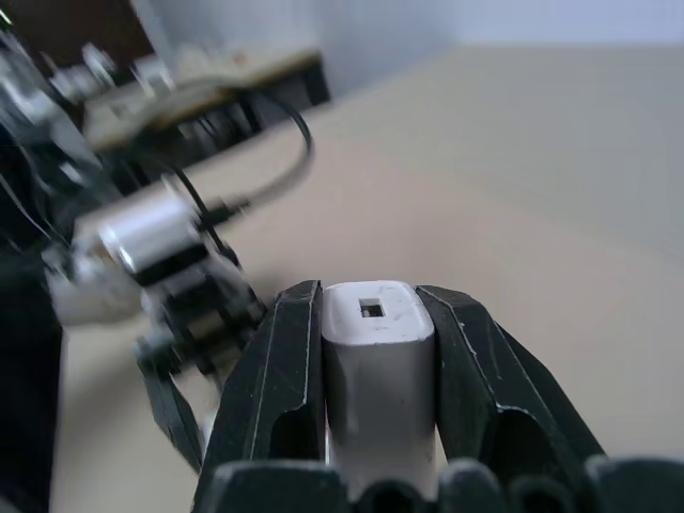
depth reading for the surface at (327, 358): 79mm
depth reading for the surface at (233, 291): 263mm
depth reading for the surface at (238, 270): 306mm
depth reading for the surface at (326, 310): 88mm
